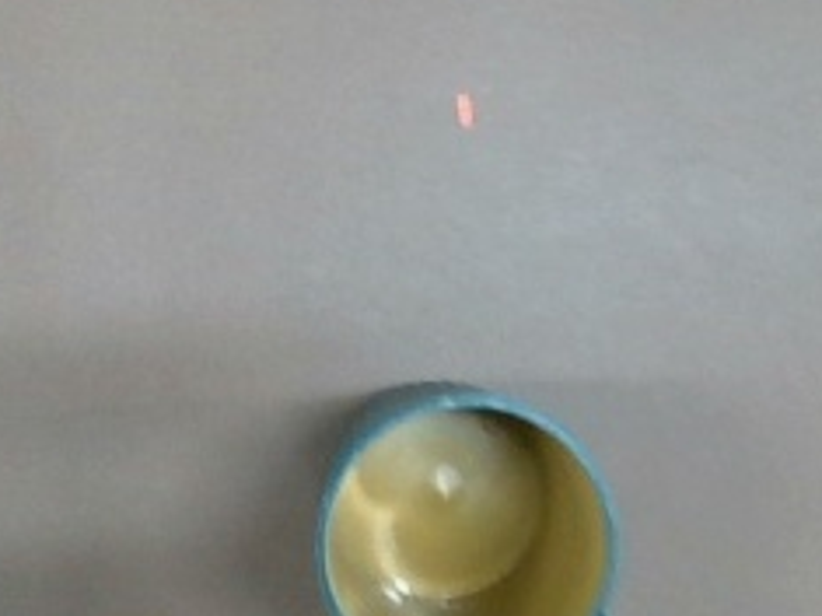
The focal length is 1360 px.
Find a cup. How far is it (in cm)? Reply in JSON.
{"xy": [470, 530], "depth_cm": 45.4}
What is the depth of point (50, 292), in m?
0.45
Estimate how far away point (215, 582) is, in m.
0.45
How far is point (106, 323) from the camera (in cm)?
45.2
